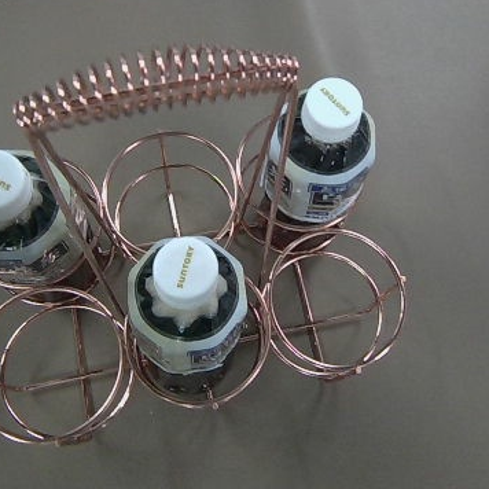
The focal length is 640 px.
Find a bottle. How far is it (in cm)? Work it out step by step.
Position in the image: (186, 285)
Edges: (128, 315), (245, 315)
Size in pixels = 245 - 128 = 117 px
True size ~ 6.1 cm
Depth = focal length * true size / size in pixels = 640 * 6.1 / 117 = 33.4 cm
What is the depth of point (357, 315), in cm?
47.1
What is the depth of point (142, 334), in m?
0.332
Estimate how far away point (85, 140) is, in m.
0.539
